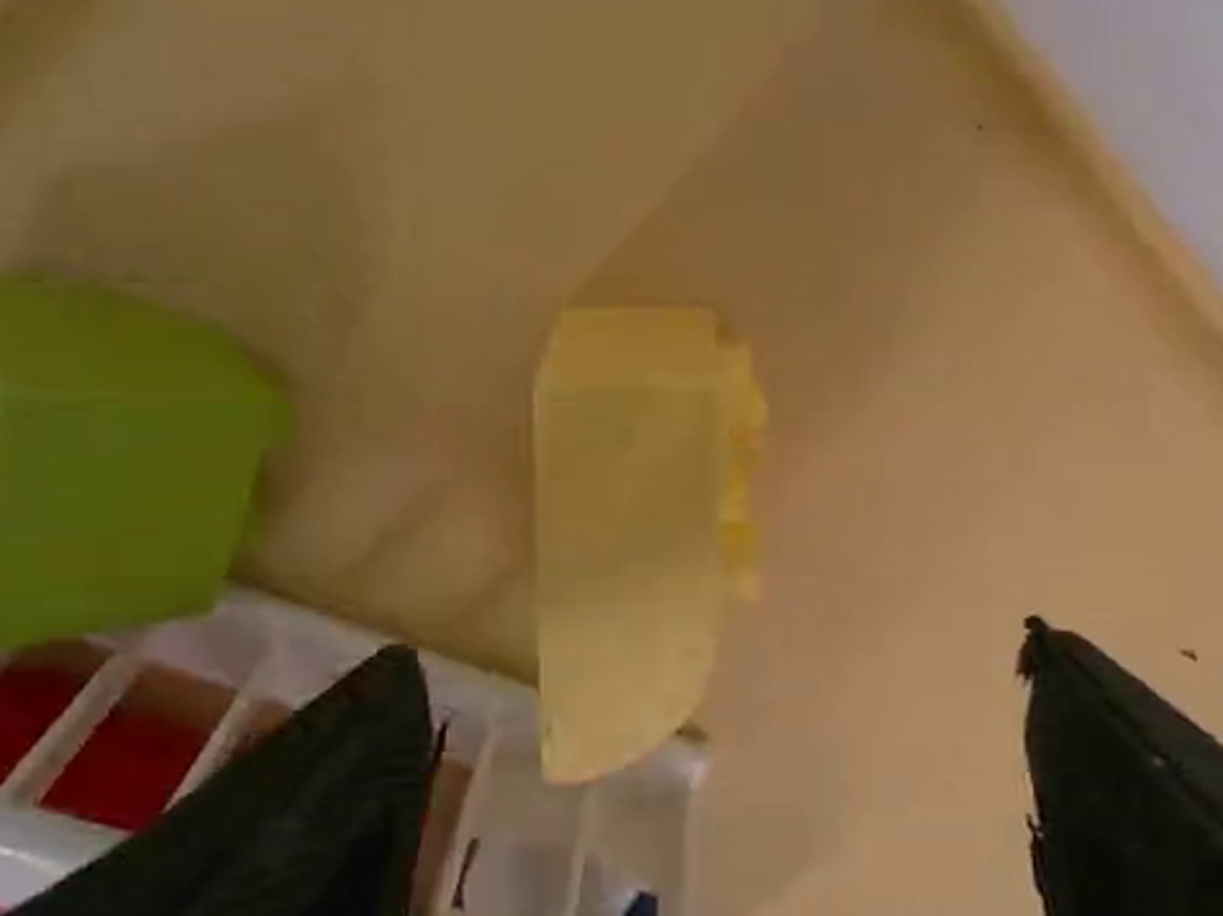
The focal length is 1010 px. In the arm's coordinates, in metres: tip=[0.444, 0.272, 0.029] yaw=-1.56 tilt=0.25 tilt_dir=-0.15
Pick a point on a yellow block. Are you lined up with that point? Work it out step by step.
Yellow block: pixel (626, 552)
Where the gripper would land: (725, 600)
Error right in the image ≈ -0.011 m
Error up in the image ≈ 0.006 m
Image right, in the arm's axes = (cos(yaw), sin(yaw)) = (cos(-1.56), sin(-1.56)) = (0.011, -1.000)
Image up, in the arm's axes = (-sin(yaw), cos(yaw)) = (1.000, 0.011)
Move = error right × image right + error up × image up = -0.011 × (0.011, -1.000) + 0.006 × (1.000, 0.011) = (0.006, 0.011) m
Target = tip + move = (0.444, 0.272) + (0.006, 0.011) = (0.450, 0.283) m
Length of the move = √(0.006² + 0.011²) = 0.013 m
Lined up (within 0.02 m)? 0.013 < 0.02, so yes
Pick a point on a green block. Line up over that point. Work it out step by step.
Green block: pixel (119, 475)
Where the gripper would land: (725, 600)
Error right in the image ≈ -0.067 m
Error up in the image ≈ 0.015 m
Image right, in the arm's axes = (cos(yaw), sin(yaw)) = (cos(-1.56), sin(-1.56)) = (0.011, -1.000)
Image up, in the arm's axes = (-sin(yaw), cos(yaw)) = (1.000, 0.011)
Move = error right × image right + error up × image up = -0.067 × (0.011, -1.000) + 0.015 × (1.000, 0.011) = (0.014, 0.067) m
Target = tip + move = (0.444, 0.272) + (0.014, 0.067) = (0.458, 0.339) m
Length of the move = √(0.014² + 0.067²) = 0.068 m
Lined up before moving (within 0.02 m)? 0.068 ≥ 0.02, so no
